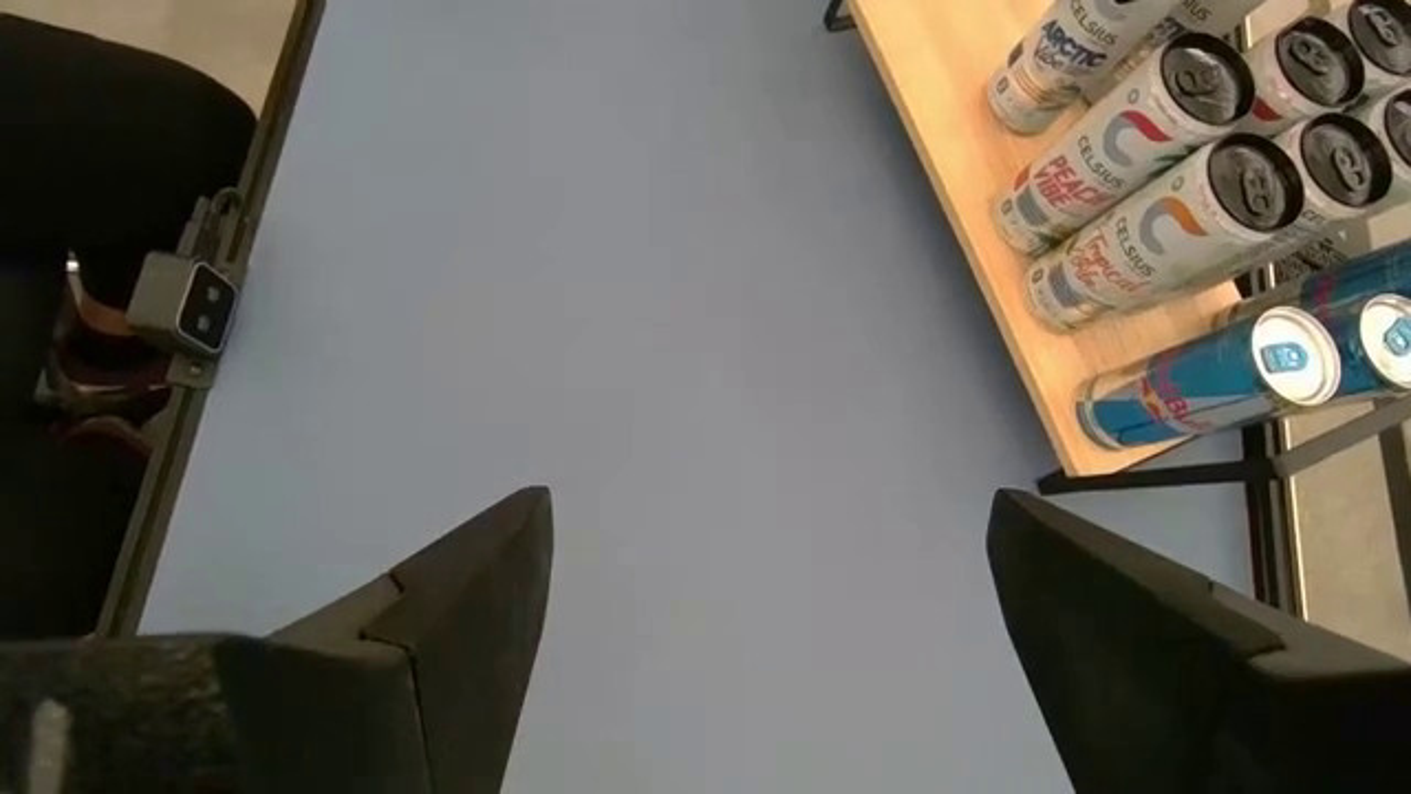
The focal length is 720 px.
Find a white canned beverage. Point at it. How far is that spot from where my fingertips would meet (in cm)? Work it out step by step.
Where the fingertips would meet: pixel (786, 523), depth ≈ 10.9 cm
White canned beverage: pixel (1178, 102), depth ≈ 35.2 cm
Forward = object depth − fingertip depth = 35.2 − 10.9 = 24.3 cm
Right of the fingertips ≈ 21.9 cm
Down from the fingertips ≈ -16.7 cm
Straight-line distance = √(forward² + right² + down²) = √(24.3² + 21.9² + (-16.7)²) = 36.7 cm
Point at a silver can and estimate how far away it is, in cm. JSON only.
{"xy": [1306, 62], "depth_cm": 36.9}
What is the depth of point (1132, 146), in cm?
37.9
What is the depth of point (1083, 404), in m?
0.469
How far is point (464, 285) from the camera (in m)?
0.453
